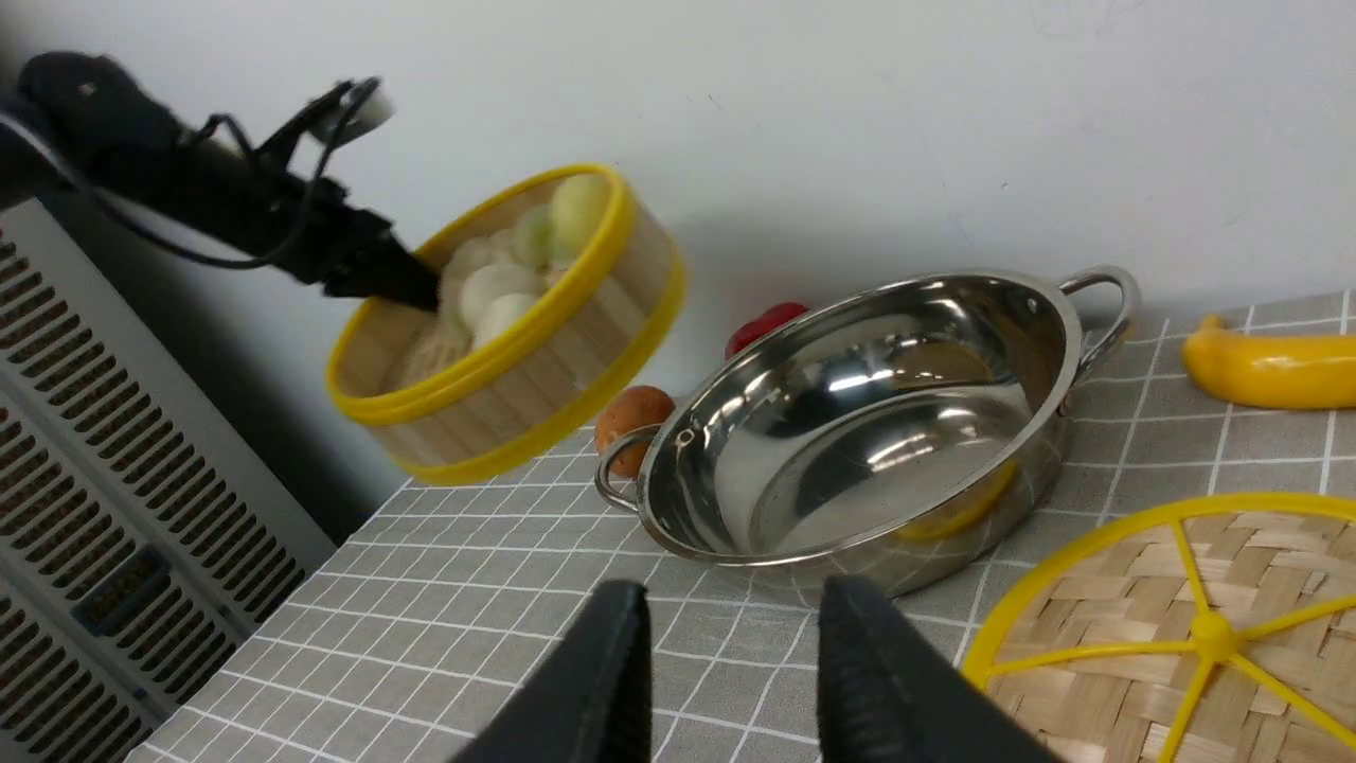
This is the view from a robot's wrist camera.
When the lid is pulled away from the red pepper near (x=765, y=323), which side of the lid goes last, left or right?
left
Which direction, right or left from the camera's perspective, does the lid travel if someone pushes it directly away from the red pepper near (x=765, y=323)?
right
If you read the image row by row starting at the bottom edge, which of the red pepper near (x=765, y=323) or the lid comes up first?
the lid
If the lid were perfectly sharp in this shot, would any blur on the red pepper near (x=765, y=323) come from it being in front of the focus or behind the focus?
behind the focus
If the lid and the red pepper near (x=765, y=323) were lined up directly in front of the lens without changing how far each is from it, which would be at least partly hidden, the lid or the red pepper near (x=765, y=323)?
the red pepper
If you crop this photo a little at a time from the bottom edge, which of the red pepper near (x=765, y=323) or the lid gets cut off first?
the lid
